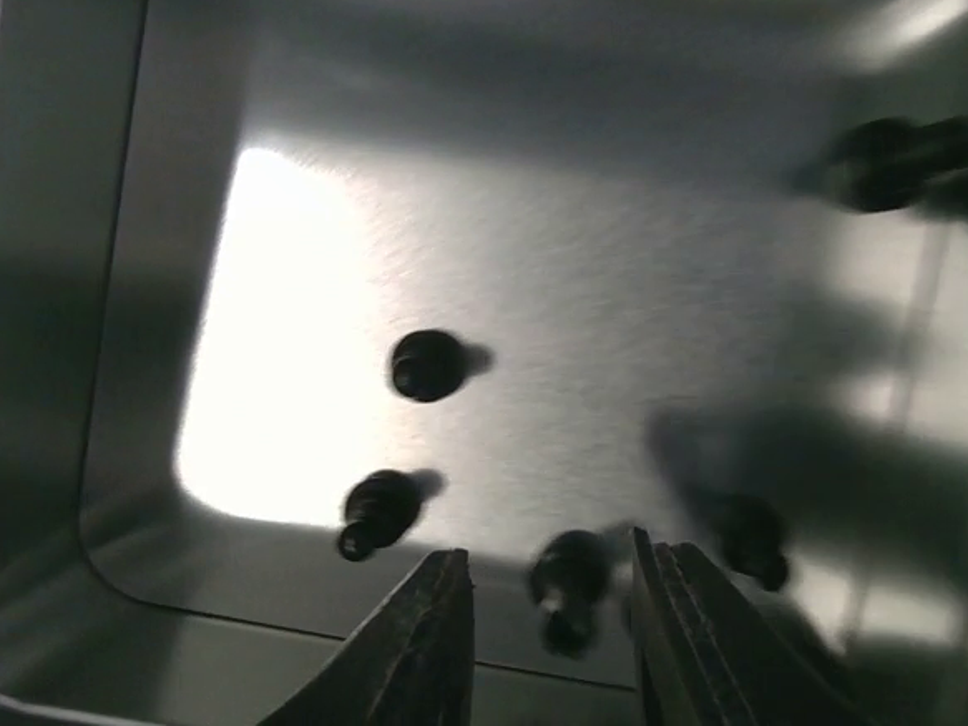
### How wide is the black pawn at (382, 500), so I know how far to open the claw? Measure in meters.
0.020

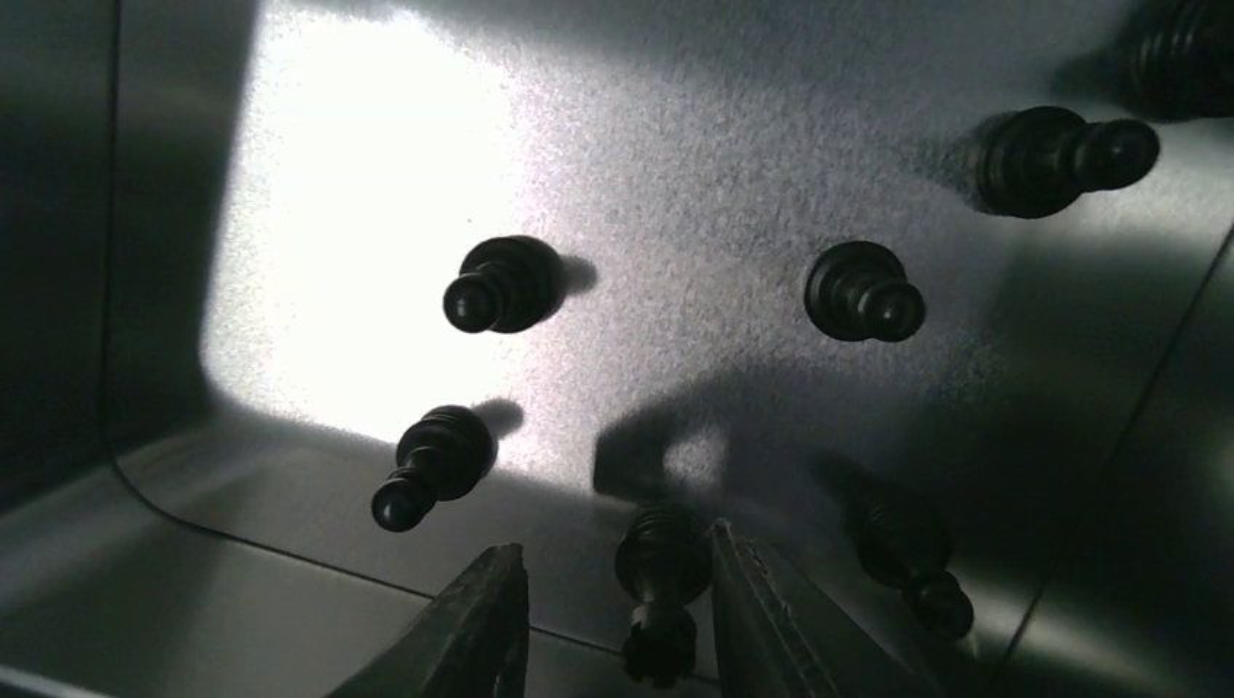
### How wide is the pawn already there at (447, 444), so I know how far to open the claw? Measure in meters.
0.014

